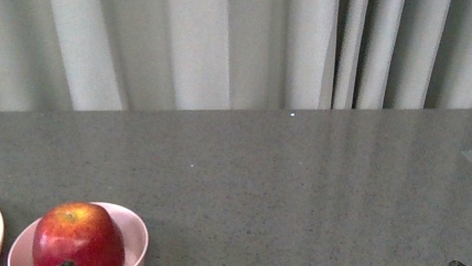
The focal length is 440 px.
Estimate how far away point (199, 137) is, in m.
0.661
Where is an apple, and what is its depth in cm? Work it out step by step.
Position in the image: (77, 233)
Endpoints: (32, 247), (124, 247)
Span in pixels = 124 - 32 = 92 px
True span ≈ 7.5 cm
Depth = focal length × true span / span in pixels = 440 × 7.5 / 92 = 35.9 cm
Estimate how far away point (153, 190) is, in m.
0.539
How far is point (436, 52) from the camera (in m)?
0.651
